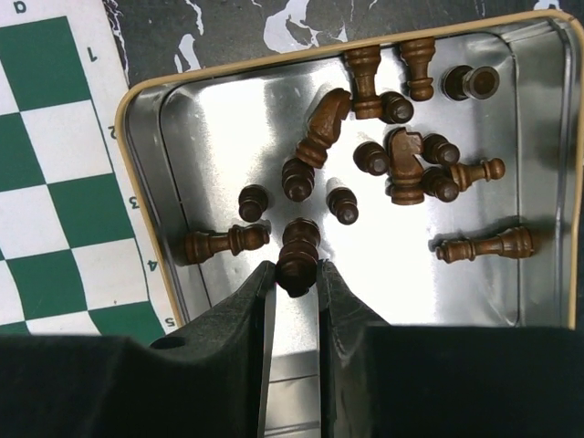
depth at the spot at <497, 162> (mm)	192
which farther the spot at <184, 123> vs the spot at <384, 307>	spot at <384, 307>
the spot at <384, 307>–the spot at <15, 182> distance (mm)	213
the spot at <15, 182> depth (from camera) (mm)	213
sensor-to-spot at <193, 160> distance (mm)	207
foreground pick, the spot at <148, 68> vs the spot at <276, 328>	spot at <148, 68>
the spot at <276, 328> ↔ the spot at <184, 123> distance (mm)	126
